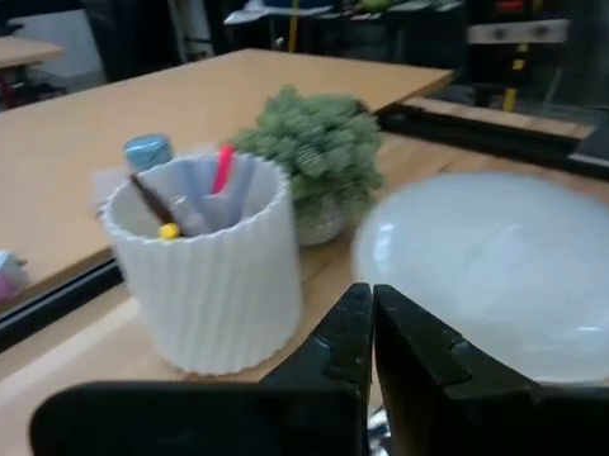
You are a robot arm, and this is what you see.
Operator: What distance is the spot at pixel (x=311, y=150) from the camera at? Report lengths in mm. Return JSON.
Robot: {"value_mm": 327}
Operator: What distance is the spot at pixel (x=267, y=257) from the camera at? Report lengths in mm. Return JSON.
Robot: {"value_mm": 254}
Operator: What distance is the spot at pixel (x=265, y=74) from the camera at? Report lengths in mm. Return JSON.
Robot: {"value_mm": 1023}
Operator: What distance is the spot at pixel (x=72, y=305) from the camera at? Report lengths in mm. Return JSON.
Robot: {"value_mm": 365}
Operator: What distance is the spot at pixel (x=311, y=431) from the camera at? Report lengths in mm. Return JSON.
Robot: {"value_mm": 34}
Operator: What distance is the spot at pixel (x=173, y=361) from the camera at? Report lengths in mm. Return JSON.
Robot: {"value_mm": 293}
